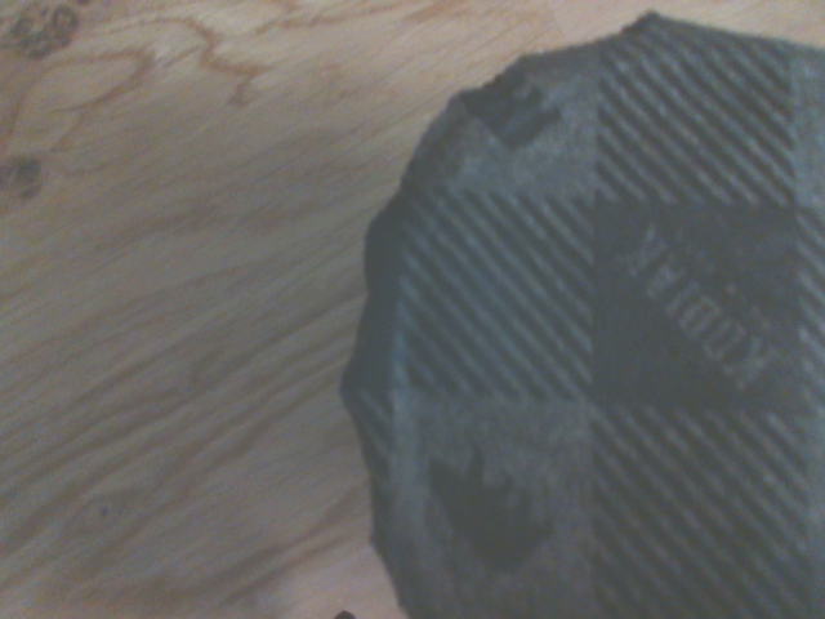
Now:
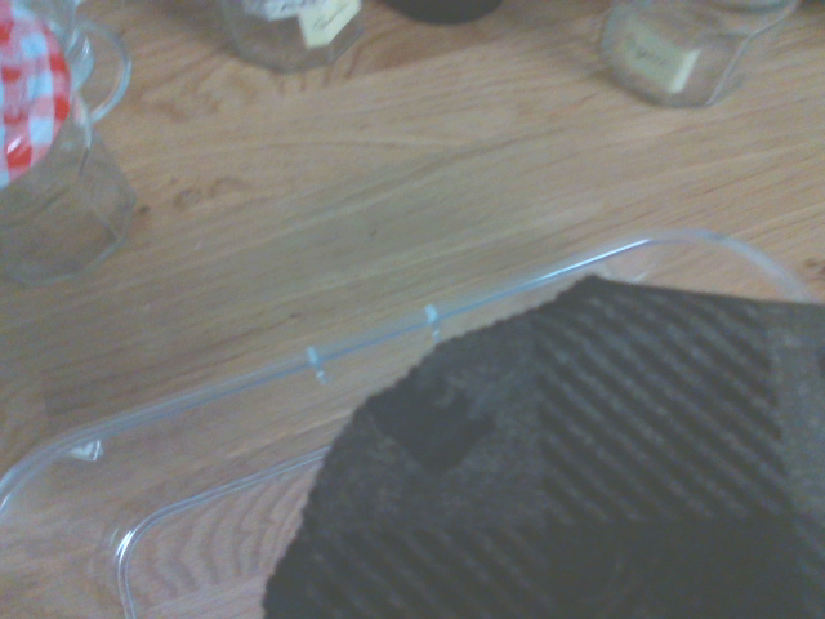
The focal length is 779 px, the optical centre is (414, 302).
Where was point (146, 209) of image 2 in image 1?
out of view
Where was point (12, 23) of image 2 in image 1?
out of view
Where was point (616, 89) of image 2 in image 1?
out of view
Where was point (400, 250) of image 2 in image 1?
out of view
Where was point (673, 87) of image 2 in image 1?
out of view
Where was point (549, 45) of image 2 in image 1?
out of view
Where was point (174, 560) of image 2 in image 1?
out of view
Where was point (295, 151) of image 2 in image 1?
out of view
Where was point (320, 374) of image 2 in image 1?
out of view
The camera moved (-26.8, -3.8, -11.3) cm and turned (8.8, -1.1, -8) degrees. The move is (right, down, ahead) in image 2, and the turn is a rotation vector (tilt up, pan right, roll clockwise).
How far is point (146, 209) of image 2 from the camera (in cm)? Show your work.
Same point in image 1: out of view, so can't triangulate
Depth by eye ~ 35.1 cm
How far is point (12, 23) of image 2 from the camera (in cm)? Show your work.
Same point in image 1: out of view, so can't triangulate
Depth by eye ~ 25.9 cm
